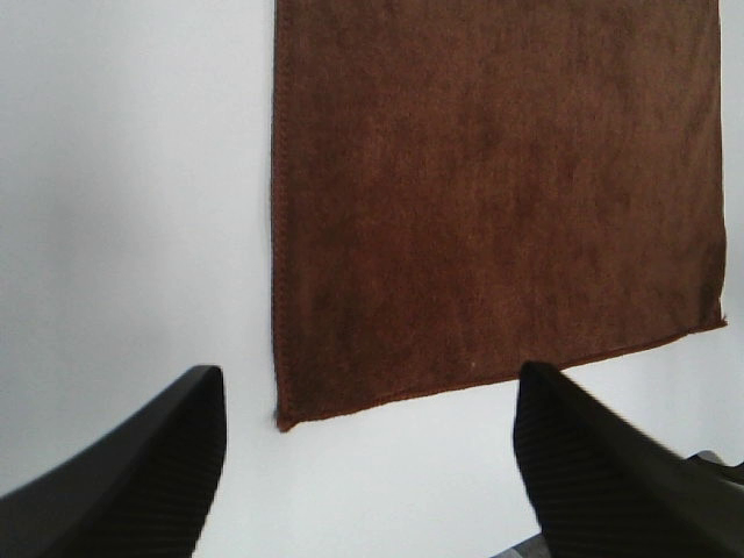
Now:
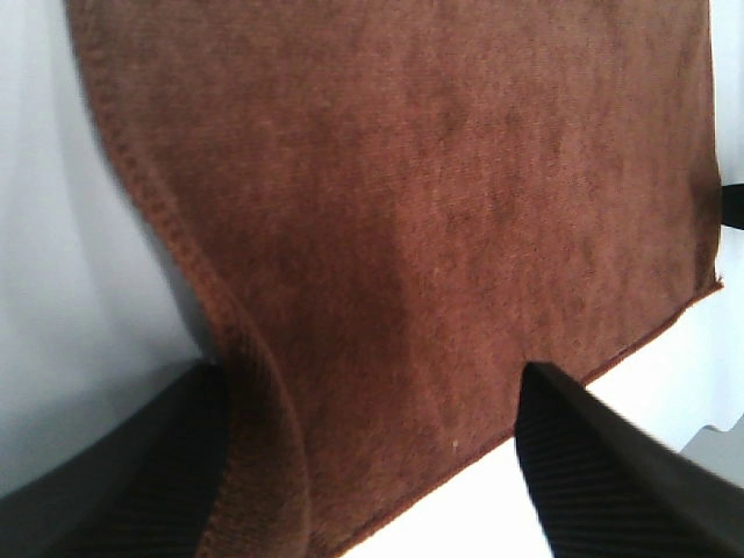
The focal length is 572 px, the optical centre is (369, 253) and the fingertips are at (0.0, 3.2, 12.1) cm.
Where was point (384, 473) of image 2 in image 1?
[420, 363]
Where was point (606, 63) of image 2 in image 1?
[617, 121]
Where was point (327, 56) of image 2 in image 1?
[409, 87]
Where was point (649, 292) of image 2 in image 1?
[650, 308]
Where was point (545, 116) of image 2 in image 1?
[562, 151]
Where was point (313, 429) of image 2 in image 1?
[377, 313]
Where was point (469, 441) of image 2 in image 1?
[484, 367]
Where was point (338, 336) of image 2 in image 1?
[399, 260]
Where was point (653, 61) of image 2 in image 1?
[662, 126]
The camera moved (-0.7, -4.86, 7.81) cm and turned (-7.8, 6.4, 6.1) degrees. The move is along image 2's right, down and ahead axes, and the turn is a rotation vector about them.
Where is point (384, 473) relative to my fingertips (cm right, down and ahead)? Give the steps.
In image 1: (420, 363)
Lens distortion: small
Without the rotation = (420, 363) rotated by (7.8, -6.4, -6.1) degrees = (363, 281)
Disparity in y = 281 - 473 = -192 px
Pixels from centre = 281 - 253 = 28 px
Depth = (focal length * move down - pixels from centre * move ahead) / disparity = (572 * (-4.86) - 28 * 7.81) / (-192) = (-2779.92 - 218.68) / (-192) = -2998.6 / (-192) = 15.6 cm
Right of the camera = (x - centre x) * depth / focal length = (384 - 369) * 15.6 / 572 = 0.4 cm
Down from the camera = (y - centre y) * depth / focal length = (473 - 253) * 15.6 / 572 = 6.0 cm
Offset = (right, down, depth) - fingertips = (0.4, 6.0, 15.6) - (0.0, 3.2, 12.1) = (0.4, 2.8, 3.5) cm
Between the fingers? no
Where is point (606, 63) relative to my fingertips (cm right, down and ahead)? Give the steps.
In image 1: (617, 121)
Lens distortion: small
Without the rotation = (617, 121) rotated by (7.8, -6.4, -6.1) degrees = (534, 20)
Disparity in x = 534 - 606 = -72 px
Pixels from centre = 534 - 369 = 165 px
Depth = (focal length * move right - pixels from centre * move ahead) / disparity = (572 * (-0.7) - 165 * 7.81) / (-72) = (-400.4 - 1288.65) / (-72) = -1689.05 / (-72) = 23.5 cm
Right of the camera ≈ 9.6 cm
Down from the camera ≈ -7.7 cm
Offset = (right, down, depth) - fingertips = (9.6, -7.7, 23.5) - (0.0, 3.2, 12.1) = (9.6, -10.9, 11.4) cm
Between the fingers? no
